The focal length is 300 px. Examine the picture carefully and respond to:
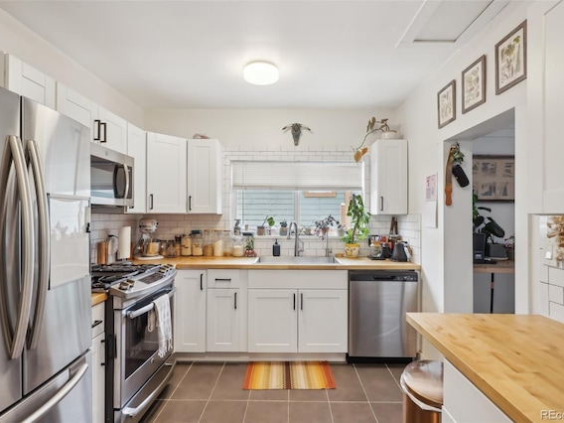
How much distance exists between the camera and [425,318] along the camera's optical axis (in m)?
1.38

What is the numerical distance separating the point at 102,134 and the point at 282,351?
2.35 metres

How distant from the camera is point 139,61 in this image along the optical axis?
93.8 inches

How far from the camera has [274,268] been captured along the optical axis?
277 cm

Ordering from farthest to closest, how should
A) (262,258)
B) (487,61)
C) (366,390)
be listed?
(262,258) → (366,390) → (487,61)

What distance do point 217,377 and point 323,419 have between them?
0.99 metres

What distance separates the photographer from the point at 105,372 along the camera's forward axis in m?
1.82

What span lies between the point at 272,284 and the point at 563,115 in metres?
2.29

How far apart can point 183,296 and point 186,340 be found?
1.31ft

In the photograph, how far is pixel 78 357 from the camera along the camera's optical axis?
56.7 inches

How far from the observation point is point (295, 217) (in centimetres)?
354

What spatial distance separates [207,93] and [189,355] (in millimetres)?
2539

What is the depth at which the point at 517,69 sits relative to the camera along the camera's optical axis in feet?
5.12

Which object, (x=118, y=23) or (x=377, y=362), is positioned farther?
(x=377, y=362)

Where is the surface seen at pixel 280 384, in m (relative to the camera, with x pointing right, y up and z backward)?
(-0.01, -1.41, -2.45)

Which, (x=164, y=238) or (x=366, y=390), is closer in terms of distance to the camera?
(x=366, y=390)

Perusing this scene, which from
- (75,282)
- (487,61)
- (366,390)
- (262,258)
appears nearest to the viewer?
(75,282)

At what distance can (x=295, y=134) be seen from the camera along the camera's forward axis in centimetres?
339

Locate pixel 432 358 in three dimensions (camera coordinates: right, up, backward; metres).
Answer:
(1.26, -1.23, -2.49)

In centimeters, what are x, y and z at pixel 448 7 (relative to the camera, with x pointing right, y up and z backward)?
(95, 116, -169)

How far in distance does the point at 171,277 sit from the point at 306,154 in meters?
1.95

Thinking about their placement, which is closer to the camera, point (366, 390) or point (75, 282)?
point (75, 282)

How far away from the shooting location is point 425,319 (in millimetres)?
1366
